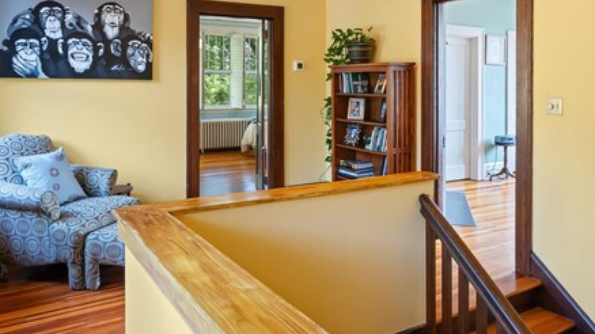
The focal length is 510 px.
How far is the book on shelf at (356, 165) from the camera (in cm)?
498.0
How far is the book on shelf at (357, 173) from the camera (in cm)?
494.3
